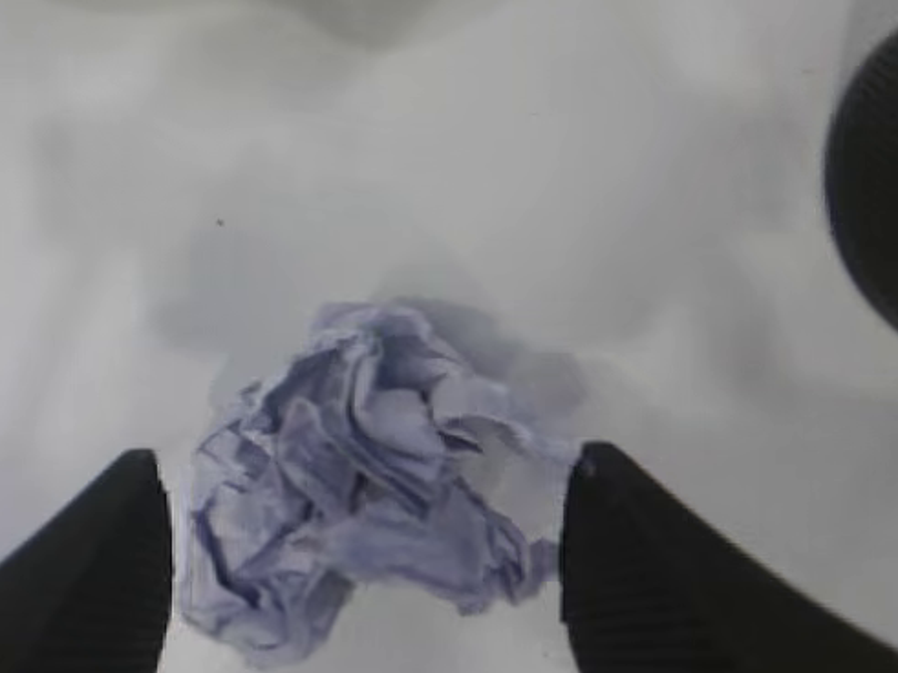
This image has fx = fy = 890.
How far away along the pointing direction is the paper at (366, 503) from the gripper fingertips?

Around 0.5 in to go.

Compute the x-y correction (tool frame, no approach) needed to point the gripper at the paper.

Shift 0.0 in right and 0.6 in down.

